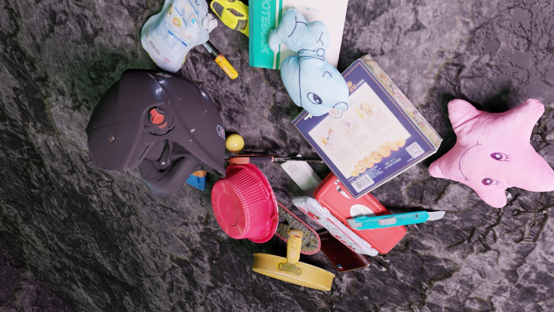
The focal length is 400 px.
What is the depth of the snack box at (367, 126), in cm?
65.8
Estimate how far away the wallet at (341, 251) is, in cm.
90.6
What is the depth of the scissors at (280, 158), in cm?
77.0
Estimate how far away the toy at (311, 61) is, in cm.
61.0
